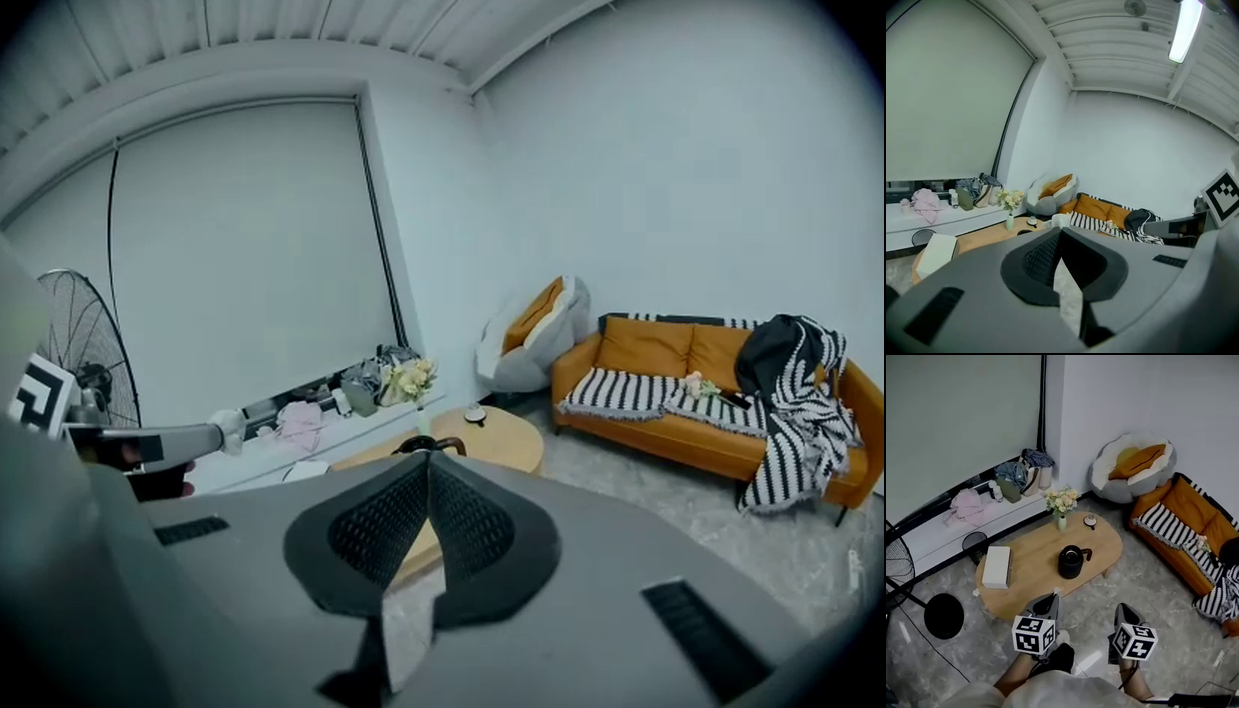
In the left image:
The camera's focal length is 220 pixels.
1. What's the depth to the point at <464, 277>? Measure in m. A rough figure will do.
Approximately 1.43 m.
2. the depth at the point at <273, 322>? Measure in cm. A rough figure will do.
Approximately 104 cm.
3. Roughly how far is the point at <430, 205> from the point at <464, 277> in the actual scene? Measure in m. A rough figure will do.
Approximately 0.50 m.
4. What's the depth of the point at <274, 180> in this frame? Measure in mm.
Approximately 889 mm.
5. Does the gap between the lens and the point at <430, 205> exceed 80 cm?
Yes.
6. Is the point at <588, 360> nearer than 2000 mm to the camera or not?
Yes.
